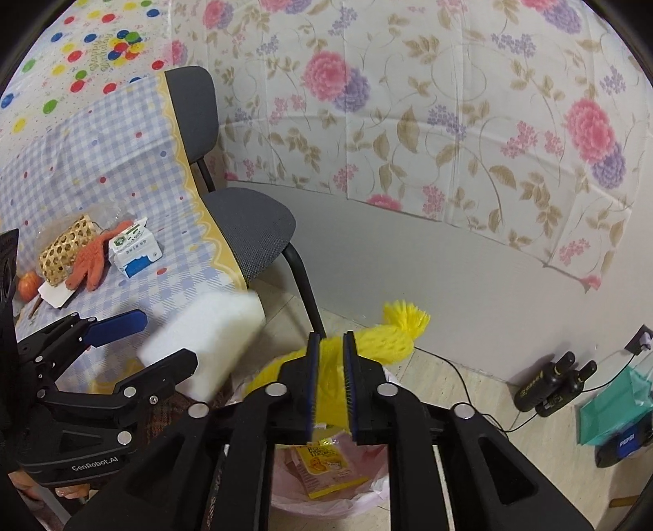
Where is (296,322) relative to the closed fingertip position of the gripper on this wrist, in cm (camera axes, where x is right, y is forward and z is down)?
(-11.1, 68.3, 10.9)

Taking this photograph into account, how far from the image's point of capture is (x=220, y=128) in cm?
60.6

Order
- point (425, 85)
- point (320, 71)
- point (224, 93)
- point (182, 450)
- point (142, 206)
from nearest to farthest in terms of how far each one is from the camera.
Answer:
point (182, 450) < point (425, 85) < point (320, 71) < point (142, 206) < point (224, 93)

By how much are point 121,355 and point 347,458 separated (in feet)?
1.402

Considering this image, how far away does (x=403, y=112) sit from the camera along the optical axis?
360 mm

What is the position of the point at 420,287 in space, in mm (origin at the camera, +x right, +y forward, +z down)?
(216, 570, 21)

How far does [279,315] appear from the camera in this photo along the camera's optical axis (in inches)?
33.18

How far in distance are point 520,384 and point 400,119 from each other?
2.526 feet

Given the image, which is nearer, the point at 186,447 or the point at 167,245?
the point at 186,447

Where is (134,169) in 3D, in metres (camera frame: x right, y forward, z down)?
(-0.439, 0.397, -0.245)

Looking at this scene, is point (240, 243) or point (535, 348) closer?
point (240, 243)

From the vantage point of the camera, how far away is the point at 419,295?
23.14 inches

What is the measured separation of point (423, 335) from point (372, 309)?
0.543 feet

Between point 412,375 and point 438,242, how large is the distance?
1.273 feet

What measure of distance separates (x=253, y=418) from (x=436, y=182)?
0.462m

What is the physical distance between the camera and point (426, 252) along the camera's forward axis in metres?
0.508

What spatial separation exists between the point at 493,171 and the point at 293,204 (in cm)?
48.4

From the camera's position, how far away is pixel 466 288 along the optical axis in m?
0.498

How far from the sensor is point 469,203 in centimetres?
39.4

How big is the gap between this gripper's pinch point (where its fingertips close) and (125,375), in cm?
27.4

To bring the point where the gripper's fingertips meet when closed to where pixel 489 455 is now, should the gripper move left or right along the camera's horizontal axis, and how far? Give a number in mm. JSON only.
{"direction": "right", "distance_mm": 45}

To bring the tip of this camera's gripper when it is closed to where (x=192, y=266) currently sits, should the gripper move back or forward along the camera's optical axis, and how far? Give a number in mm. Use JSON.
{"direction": "forward", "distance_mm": 149}

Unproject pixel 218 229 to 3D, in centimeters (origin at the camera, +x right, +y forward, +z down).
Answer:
(-16.3, 33.8, -7.1)

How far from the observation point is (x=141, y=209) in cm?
45.0

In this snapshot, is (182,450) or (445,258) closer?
(182,450)

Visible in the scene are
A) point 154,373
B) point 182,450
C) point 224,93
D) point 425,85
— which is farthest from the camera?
point 224,93

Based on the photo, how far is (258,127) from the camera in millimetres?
541
